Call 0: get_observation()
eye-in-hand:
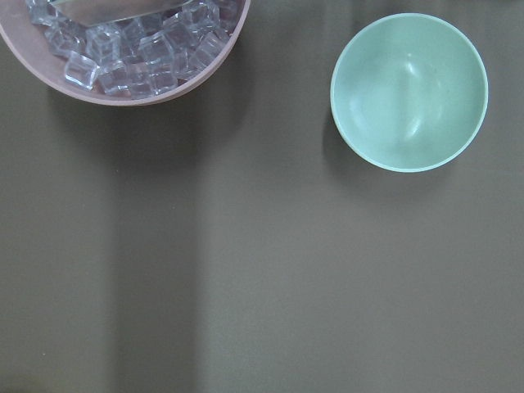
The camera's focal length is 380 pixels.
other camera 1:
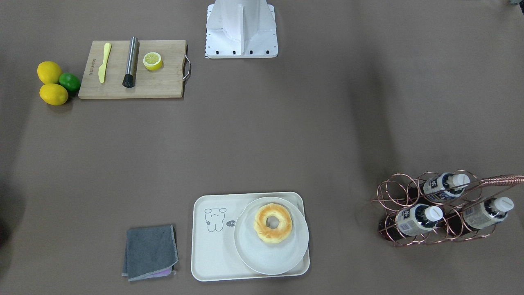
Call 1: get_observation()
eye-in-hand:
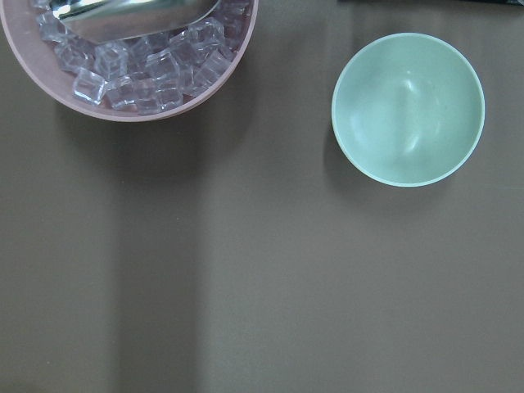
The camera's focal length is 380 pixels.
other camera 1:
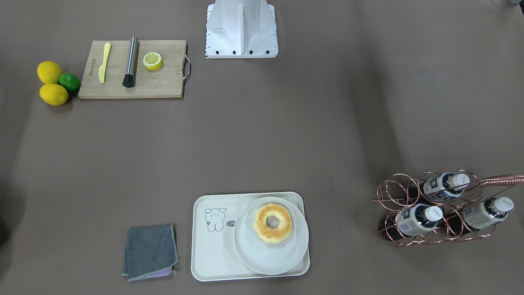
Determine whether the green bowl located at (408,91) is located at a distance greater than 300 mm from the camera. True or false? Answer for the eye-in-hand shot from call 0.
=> true
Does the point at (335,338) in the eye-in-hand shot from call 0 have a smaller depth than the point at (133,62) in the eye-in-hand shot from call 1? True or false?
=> false
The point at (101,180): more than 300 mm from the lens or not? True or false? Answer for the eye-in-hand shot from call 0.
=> true
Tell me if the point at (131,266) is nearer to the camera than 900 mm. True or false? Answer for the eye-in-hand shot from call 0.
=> true
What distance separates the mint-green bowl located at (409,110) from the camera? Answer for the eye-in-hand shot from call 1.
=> 385 mm
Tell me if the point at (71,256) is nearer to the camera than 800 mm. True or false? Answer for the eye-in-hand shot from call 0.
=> true
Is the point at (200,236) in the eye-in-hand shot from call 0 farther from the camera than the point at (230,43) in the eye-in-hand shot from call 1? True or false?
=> true
